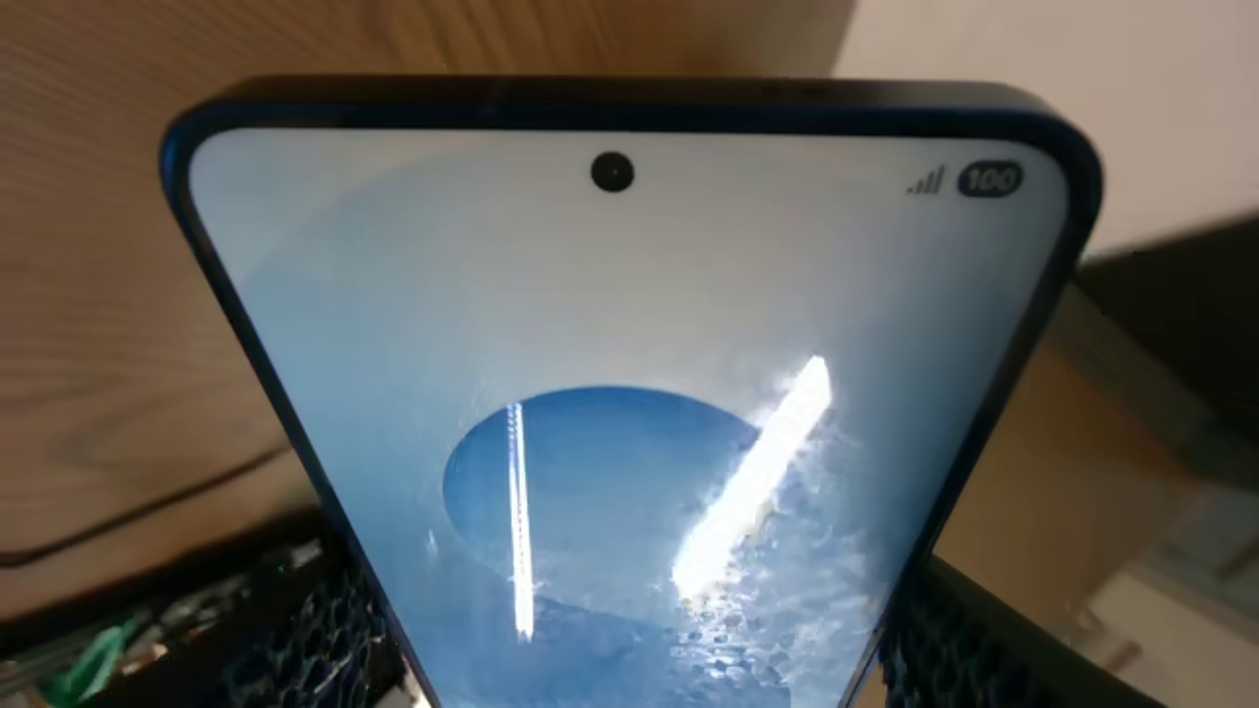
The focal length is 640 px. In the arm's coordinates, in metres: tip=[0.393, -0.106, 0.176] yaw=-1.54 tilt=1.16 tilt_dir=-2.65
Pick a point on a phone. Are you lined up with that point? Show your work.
Phone: at (650, 394)
Where the gripper would land if lowered straight down: (627, 580)
Error right in the image ≈ 0.020 m
Error up in the image ≈ 0.033 m
Image right, in the arm's axes = (cos(yaw), sin(yaw)) = (cos(-1.54), sin(-1.54)) = (0.031, -1.000)
Image up, in the arm's axes = (-sin(yaw), cos(yaw)) = (1.000, 0.031)
Move = error right × image right + error up × image up = 0.020 × (0.031, -1.000) + 0.033 × (1.000, 0.031) = (0.034, -0.019) m
New position = tip + move = (0.393, -0.106) + (0.034, -0.019) = (0.427, -0.125) m
Distance to move = √(0.034² + (-0.019)²) = 0.039 m
Lined up (within 0.02 m)? 0.039 ≥ 0.02, so no
